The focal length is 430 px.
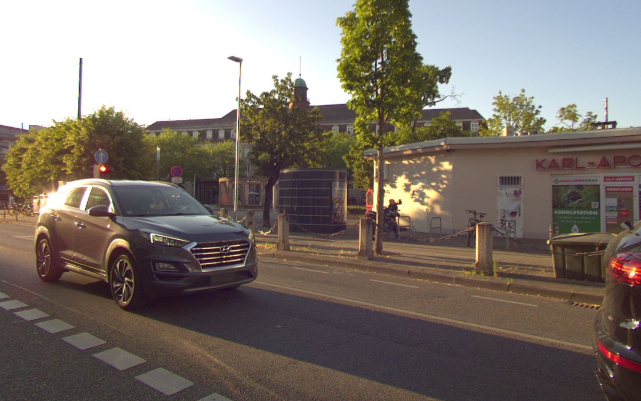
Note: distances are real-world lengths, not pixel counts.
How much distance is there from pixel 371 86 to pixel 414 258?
435 centimetres

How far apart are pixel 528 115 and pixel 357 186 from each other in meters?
15.3

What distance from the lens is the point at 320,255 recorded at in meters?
11.6

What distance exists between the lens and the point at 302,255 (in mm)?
11615

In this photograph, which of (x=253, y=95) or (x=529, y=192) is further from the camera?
(x=253, y=95)

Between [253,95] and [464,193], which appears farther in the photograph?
[253,95]

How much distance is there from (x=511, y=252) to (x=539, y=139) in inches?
248

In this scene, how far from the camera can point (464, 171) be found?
18519 mm

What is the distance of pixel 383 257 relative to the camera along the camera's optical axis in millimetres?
11152

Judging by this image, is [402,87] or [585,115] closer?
[402,87]

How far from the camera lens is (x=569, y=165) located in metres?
17.0

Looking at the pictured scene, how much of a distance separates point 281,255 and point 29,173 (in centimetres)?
3370

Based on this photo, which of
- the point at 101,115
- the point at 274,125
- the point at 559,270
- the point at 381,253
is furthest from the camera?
the point at 101,115

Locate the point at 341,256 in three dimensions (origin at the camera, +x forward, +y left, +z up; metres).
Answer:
(11.42, -0.53, -1.41)

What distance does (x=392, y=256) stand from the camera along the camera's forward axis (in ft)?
37.1

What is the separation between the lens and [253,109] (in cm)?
2251

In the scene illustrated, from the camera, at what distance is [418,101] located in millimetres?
11874

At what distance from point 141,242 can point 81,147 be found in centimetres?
2567

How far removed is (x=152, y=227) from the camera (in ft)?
17.2

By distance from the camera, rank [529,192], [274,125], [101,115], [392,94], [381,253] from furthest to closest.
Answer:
[101,115]
[274,125]
[529,192]
[381,253]
[392,94]

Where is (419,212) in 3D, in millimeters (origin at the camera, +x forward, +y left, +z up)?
(20306, -4524, -502)

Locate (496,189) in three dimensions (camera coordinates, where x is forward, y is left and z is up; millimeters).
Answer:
(18122, -7163, 455)

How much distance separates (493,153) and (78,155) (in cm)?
2426
